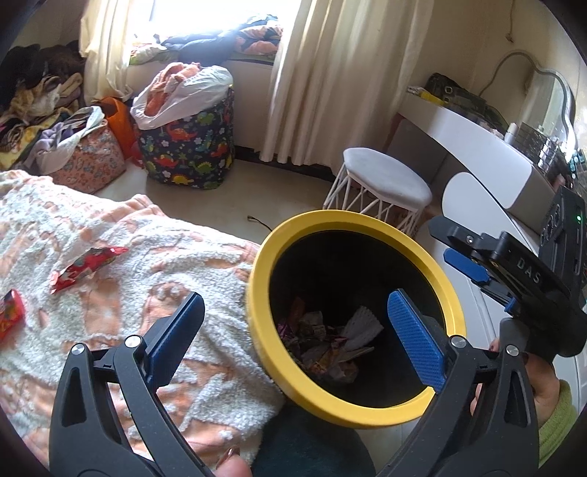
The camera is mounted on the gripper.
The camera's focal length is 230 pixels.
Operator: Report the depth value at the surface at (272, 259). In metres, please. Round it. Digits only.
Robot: 0.22
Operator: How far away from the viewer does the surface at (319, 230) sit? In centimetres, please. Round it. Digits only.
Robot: 29
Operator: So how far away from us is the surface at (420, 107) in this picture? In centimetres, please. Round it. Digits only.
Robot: 81
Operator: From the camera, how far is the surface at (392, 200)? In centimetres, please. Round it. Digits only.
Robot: 62
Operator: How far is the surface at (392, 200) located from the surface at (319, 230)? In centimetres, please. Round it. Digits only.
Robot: 43
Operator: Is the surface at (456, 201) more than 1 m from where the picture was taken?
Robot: No
